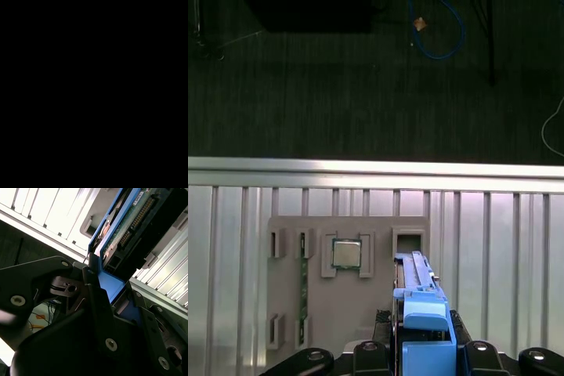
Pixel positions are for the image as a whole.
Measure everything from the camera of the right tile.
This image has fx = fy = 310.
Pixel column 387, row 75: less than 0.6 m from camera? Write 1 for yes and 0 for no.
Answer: 0
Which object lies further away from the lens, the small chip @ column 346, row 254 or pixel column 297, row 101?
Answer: pixel column 297, row 101
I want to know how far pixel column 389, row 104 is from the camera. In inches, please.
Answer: 48.6 in
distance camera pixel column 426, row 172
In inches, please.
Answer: 15.9 in
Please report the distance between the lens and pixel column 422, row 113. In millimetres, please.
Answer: 1224 mm
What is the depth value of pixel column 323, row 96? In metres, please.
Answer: 1.251 m
